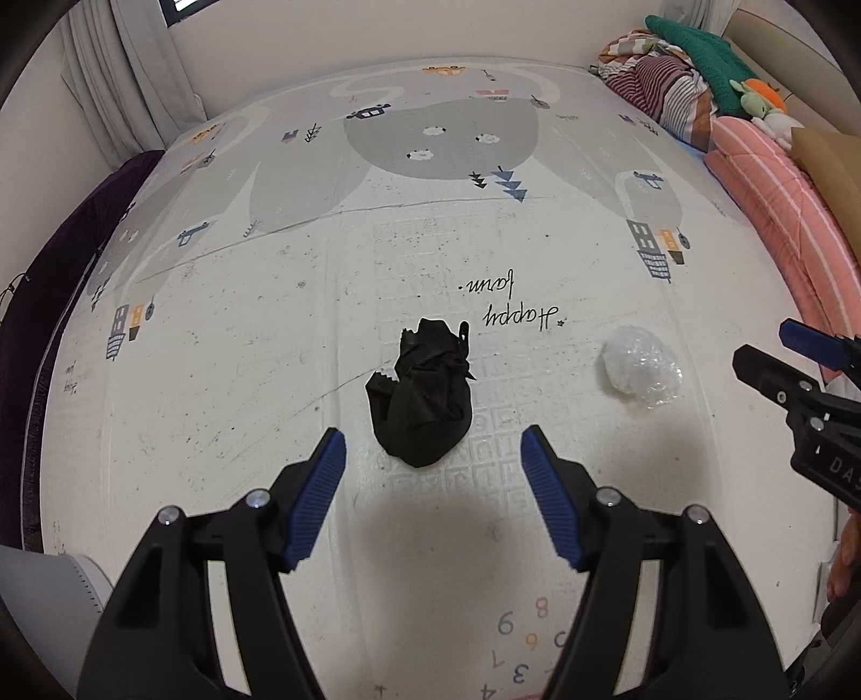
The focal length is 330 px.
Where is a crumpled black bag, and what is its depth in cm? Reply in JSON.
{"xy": [422, 395], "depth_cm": 21.2}
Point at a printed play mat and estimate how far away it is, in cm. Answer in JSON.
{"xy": [226, 377], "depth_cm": 31.4}
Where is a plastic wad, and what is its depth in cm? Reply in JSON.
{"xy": [641, 371], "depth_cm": 24.7}
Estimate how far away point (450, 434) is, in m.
0.230
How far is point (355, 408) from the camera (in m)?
0.293
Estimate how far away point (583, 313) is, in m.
0.323
